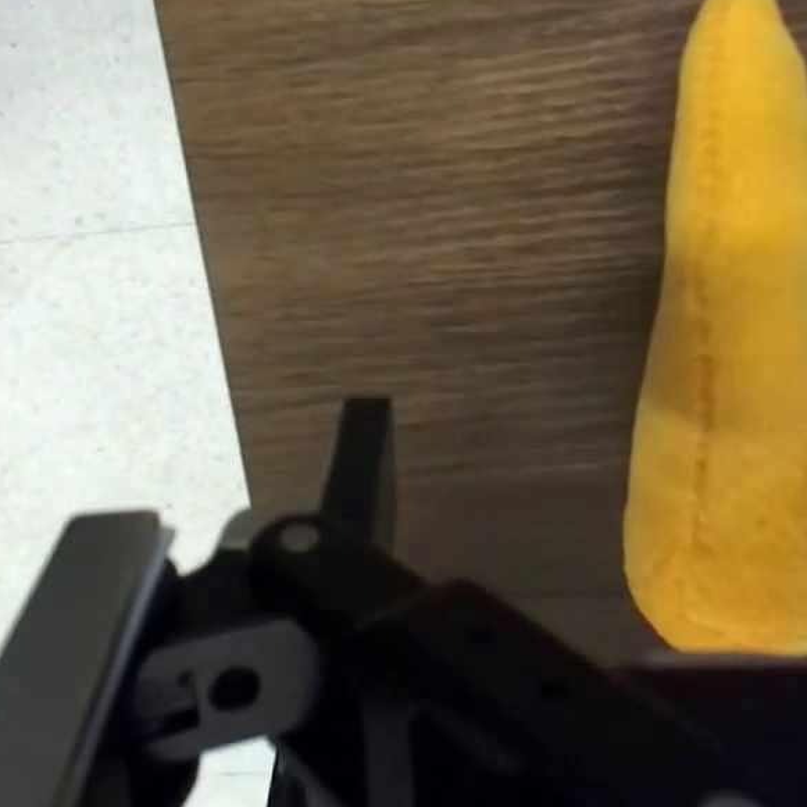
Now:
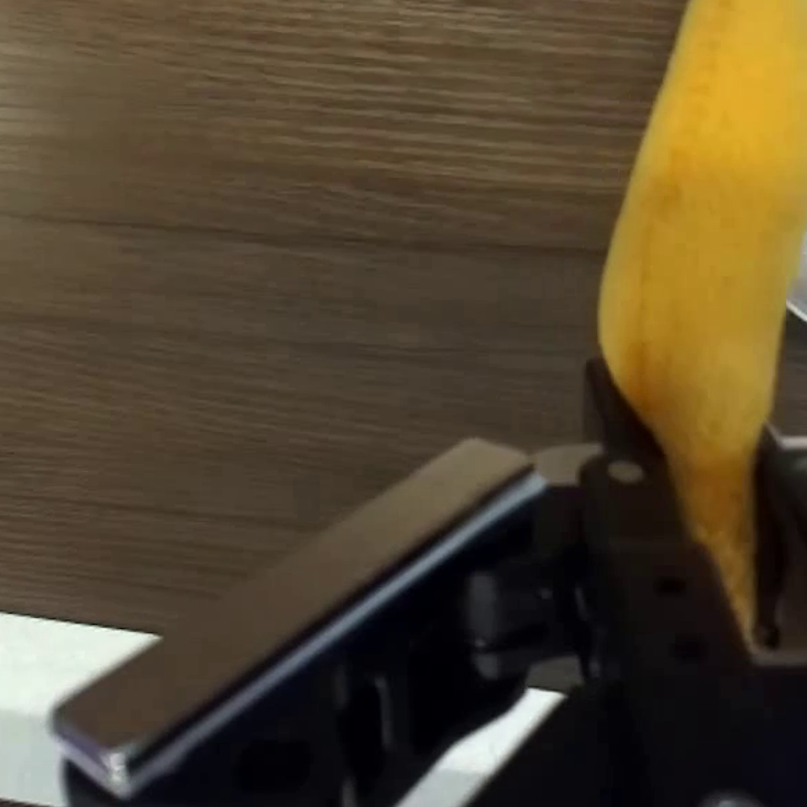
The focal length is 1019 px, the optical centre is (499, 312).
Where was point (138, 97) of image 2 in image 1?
hidden
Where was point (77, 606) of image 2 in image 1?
out of view
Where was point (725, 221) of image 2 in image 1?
moved
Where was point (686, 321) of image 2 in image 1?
moved
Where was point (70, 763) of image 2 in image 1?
on the gripper
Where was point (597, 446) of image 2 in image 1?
on the gripper
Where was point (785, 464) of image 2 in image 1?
on the gripper
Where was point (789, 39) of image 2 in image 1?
moved
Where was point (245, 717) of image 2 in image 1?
on the gripper
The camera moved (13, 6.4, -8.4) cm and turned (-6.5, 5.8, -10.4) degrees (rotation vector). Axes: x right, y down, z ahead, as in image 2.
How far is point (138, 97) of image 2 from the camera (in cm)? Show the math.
Same point in image 1: hidden, so can't triangulate
Estimated depth ≈ 28.7 cm
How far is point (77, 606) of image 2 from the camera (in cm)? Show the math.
Same point in image 1: out of view, so can't triangulate
Estimated depth ≈ 35.5 cm
